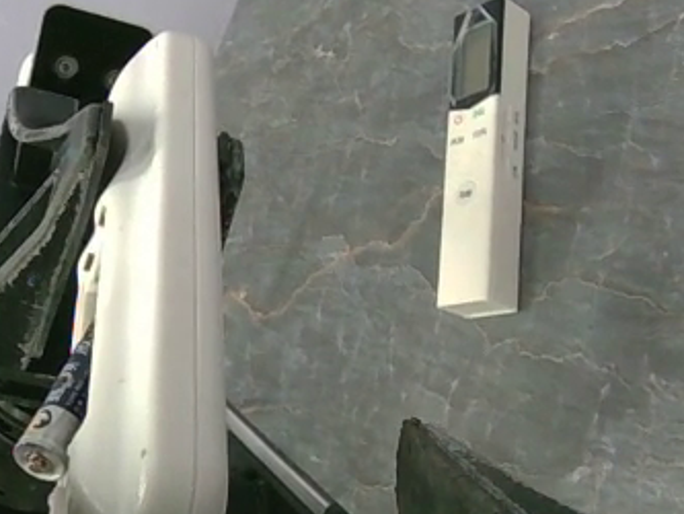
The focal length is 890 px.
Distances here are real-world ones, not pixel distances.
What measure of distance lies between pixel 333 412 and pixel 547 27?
222mm

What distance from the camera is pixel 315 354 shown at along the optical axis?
519 mm

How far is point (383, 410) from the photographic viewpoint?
469 mm

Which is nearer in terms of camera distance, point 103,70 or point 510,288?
point 103,70

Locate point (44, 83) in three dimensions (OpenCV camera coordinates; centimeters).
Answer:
(-10.4, -6.1, 30.3)

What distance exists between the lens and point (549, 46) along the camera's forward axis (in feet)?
1.501

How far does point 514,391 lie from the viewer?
1.365ft

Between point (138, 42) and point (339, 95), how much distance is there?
0.261m

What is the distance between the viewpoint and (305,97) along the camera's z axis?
591 millimetres

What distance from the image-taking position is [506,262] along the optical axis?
424mm

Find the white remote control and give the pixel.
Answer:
(153,309)

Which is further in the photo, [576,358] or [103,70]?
[576,358]

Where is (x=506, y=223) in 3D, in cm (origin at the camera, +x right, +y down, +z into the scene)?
(7.3, -1.4, 42.9)

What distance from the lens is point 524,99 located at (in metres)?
0.453

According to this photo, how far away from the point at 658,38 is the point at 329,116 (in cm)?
20.7

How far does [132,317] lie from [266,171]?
460 mm

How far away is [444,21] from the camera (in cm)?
51.4

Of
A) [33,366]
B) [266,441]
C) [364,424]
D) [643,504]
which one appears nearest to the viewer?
[33,366]
